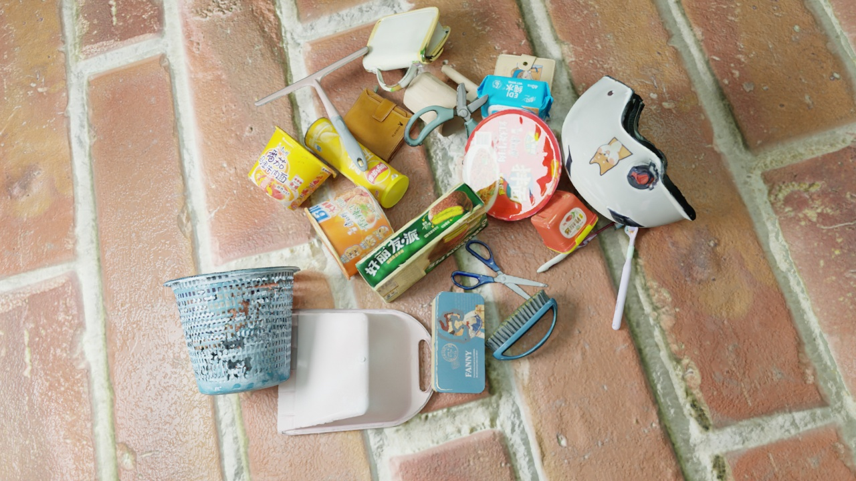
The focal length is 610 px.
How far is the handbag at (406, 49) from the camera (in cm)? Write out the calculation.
Opposite edges: (367, 71), (437, 8)
True span across the line of sight ~ 18.2 cm
Span in pixels = sqrt((437 - 367)**2 + (71 - 8)**2) = 94 px
Depth = focal length * true span / span in pixels = 610 * 18.2 / 94 = 118.1 cm
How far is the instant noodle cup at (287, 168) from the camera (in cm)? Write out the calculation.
Opposite edges: (275, 127), (336, 175)
True span across the line of sight ~ 14.6 cm
Span in pixels = sqrt((336 - 275)**2 + (175 - 127)**2) = 78 px
Depth = focal length * true span / span in pixels = 610 * 14.6 / 78 = 114.2 cm
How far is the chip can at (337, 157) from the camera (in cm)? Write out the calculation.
Opposite edges: (308, 129), (402, 197)
True span across the line of sight ~ 22.0 cm
Span in pixels = sqrt((402 - 308)**2 + (197 - 129)**2) = 116 px
Depth = focal length * true span / span in pixels = 610 * 22.0 / 116 = 115.7 cm
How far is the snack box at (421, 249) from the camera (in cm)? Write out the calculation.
Opposite edges: (369, 285), (479, 197)
True span across the line of sight ~ 24.9 cm
Span in pixels = sqrt((479 - 369)**2 + (285 - 197)**2) = 141 px
Depth = focal length * true span / span in pixels = 610 * 24.9 / 141 = 107.7 cm
